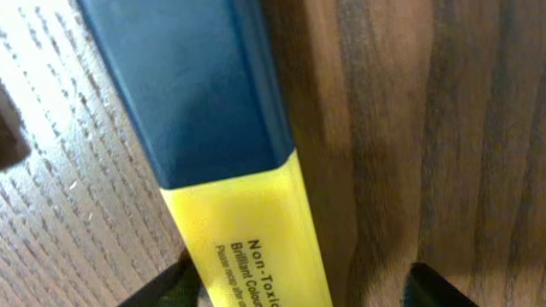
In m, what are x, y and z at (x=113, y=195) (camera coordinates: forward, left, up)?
(0.087, 0.034, -0.009)

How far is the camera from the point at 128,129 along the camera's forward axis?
0.079 meters

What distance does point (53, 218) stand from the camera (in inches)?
3.53

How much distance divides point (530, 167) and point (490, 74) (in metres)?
0.027

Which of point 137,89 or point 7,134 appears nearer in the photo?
point 137,89

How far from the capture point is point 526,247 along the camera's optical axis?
96 mm

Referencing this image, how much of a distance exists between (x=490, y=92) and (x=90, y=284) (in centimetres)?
10.2

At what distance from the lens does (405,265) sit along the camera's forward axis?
3.85 inches

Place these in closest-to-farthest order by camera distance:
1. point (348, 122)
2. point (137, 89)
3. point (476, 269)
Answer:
point (137, 89)
point (348, 122)
point (476, 269)

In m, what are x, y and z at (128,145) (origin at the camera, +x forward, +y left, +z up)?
(0.081, 0.029, 0.002)

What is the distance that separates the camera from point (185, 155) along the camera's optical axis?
6.2 cm

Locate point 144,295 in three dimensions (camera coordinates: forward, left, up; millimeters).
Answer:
(76, 24, -27)

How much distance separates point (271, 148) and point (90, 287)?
6.8 centimetres

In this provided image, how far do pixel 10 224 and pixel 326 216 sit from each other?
0.232ft

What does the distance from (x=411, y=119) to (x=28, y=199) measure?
8.3cm

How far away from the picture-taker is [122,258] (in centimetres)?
9.6

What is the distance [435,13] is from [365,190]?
3.9 cm

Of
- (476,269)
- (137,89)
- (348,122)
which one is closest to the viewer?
(137,89)

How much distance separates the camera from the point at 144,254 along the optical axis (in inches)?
3.75

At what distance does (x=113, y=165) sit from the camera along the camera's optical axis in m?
0.083

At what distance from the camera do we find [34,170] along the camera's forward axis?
0.273 feet

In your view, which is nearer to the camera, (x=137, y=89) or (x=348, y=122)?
(x=137, y=89)
